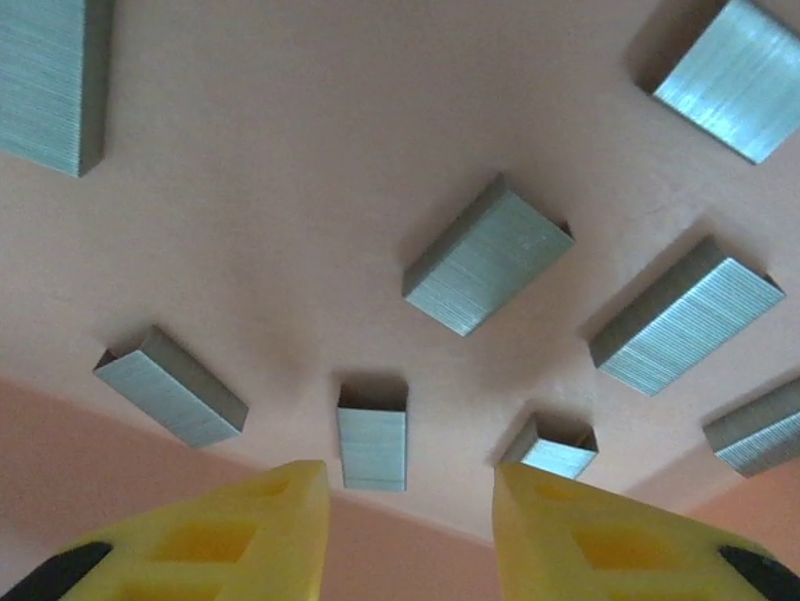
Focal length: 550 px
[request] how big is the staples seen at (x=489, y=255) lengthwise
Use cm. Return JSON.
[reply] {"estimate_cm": 2.2}
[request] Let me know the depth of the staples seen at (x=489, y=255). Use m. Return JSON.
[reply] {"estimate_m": 0.076}
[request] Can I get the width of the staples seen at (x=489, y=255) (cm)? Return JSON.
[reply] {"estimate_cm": 1.4}
